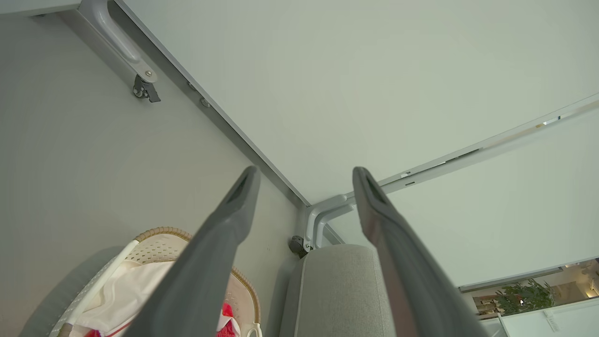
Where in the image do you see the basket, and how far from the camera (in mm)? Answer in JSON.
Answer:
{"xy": [162, 246], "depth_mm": 405}

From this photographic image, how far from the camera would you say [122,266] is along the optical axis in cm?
41.0

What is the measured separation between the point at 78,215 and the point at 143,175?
0.490 ft

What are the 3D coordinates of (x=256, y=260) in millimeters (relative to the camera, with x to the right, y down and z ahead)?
(-132, 307, 708)

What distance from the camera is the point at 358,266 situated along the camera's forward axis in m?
0.626

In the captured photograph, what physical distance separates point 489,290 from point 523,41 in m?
5.038

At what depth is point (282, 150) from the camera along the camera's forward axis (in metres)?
0.820

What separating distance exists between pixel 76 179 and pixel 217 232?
52.4cm

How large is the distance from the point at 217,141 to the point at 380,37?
1.885 feet

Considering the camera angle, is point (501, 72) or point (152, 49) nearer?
point (501, 72)

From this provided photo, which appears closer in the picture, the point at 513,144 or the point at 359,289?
the point at 359,289

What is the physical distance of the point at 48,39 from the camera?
45.9cm

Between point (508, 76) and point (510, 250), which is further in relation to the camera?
point (510, 250)

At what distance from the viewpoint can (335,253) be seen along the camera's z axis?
2.258 ft

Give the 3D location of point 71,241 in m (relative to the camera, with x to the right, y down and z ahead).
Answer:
(-0.393, 0.139, 0.377)

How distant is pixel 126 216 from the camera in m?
0.464

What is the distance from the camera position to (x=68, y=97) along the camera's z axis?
45.6cm

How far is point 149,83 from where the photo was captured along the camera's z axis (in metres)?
0.558
